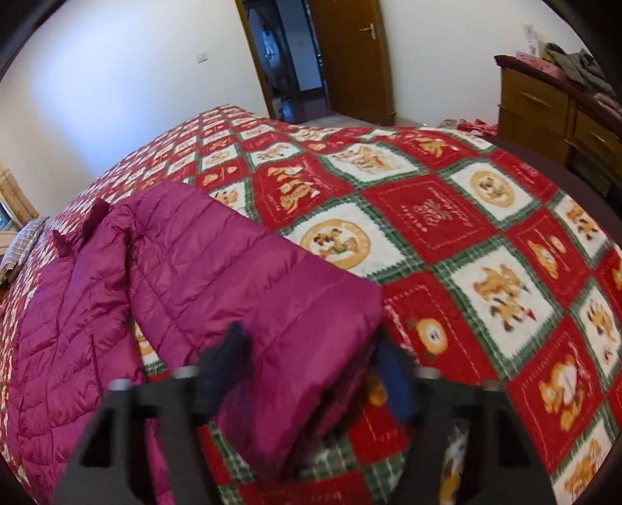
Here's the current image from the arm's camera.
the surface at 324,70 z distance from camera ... 6.6 feet
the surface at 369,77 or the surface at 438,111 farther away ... The surface at 369,77
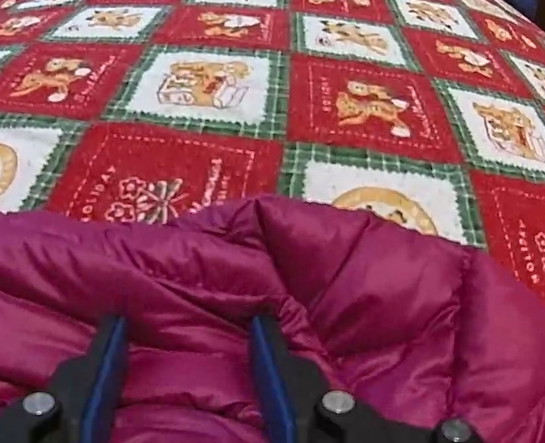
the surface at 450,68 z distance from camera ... 0.9 feet
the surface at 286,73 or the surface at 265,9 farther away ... The surface at 265,9
